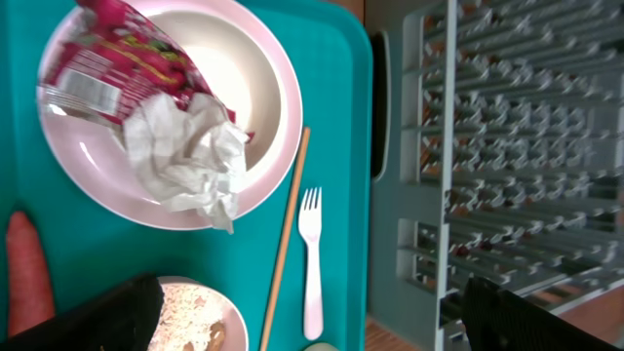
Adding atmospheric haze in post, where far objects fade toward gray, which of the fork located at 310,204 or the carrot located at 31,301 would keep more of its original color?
the carrot
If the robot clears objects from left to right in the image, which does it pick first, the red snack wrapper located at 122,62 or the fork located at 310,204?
the red snack wrapper
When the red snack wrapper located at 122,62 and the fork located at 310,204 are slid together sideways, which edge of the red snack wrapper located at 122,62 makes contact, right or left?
right
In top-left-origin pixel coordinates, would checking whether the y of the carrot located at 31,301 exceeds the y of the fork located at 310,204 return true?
yes
